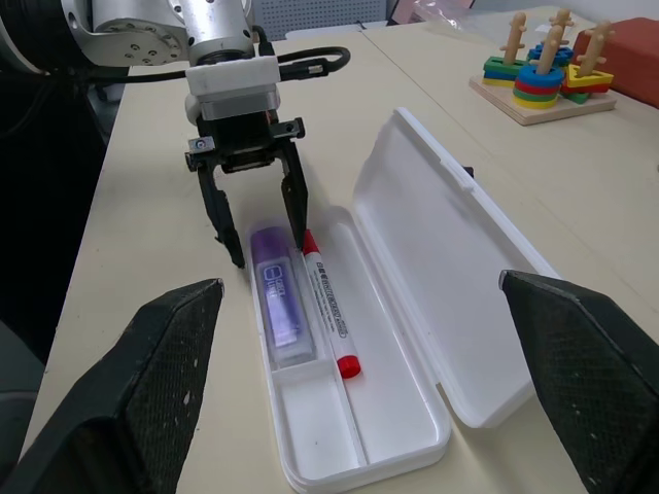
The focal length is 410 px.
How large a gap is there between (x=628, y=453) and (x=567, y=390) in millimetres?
15

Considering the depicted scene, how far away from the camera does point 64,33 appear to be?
27.1 centimetres

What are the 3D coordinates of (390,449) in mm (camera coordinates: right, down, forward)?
(35, 106, 212)

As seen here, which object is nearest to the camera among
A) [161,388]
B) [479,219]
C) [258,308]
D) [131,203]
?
[161,388]

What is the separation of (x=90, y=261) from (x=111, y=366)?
311 millimetres

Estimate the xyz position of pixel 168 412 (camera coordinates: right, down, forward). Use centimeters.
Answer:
(-2.6, 2.8, 6.8)

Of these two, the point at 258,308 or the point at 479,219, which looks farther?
the point at 258,308

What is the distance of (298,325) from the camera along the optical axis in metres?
0.256

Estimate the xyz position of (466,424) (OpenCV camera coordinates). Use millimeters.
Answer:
(73, 91, 206)

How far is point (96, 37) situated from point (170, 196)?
146 mm

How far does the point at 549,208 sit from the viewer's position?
35.4 cm

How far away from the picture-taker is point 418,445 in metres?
0.214

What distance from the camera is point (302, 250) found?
307mm

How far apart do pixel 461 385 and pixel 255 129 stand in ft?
0.639

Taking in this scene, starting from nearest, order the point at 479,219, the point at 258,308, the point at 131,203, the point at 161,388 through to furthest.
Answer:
the point at 161,388 < the point at 479,219 < the point at 258,308 < the point at 131,203

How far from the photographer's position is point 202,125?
26.9cm

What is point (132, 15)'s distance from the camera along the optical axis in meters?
0.262

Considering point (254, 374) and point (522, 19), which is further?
point (522, 19)

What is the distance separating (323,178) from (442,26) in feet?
1.664

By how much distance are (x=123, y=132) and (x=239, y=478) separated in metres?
0.444

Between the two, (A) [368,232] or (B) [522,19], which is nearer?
(A) [368,232]

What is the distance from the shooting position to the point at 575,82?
1.530 feet

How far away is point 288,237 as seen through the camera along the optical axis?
324 millimetres
